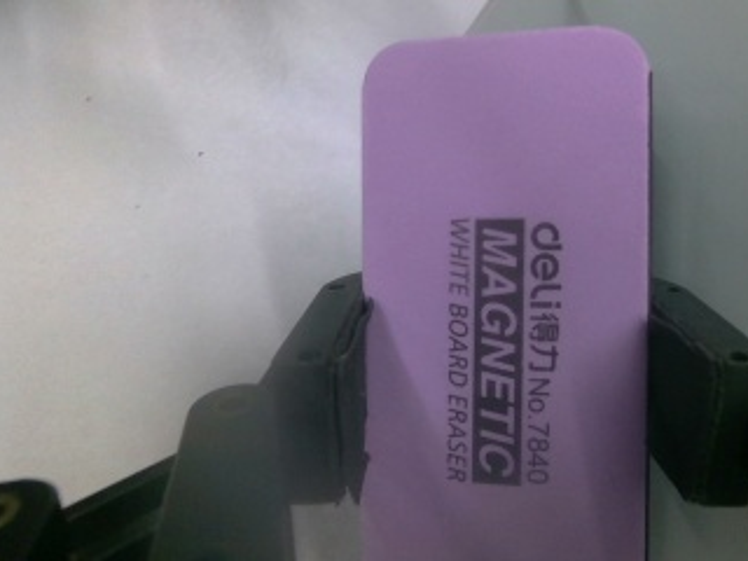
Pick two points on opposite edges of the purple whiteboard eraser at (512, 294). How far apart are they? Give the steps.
Real span ≈ 4.5 cm
Opposite edges: (369, 293), (647, 295)
Apparent span = √((647 - 369)² + (295 - 293)²) = 278 px
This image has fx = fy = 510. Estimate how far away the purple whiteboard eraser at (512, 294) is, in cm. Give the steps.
Depth = focal length · real span / apparent span = 510 · 4.5 / 278 = 8.3 cm
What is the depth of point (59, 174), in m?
0.153
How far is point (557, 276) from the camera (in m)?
0.080
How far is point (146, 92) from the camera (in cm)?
17.6
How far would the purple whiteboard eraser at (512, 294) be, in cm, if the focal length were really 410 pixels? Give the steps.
Depth = focal length · real span / apparent span = 410 · 4.5 / 278 = 6.6 cm
